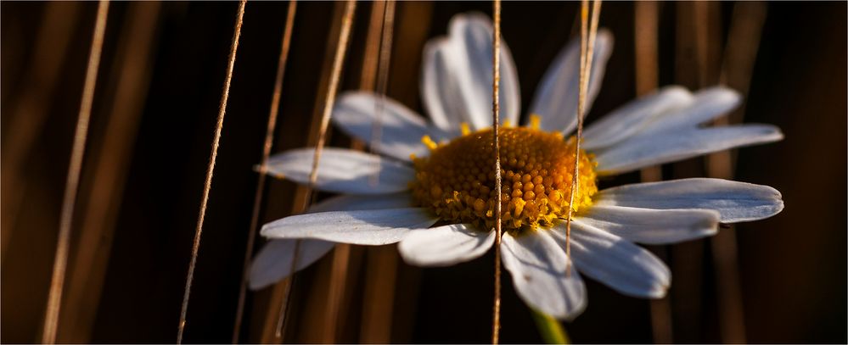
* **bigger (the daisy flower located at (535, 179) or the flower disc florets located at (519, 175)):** the daisy flower
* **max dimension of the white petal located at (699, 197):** 14 millimetres
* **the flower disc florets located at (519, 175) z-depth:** 85 millimetres
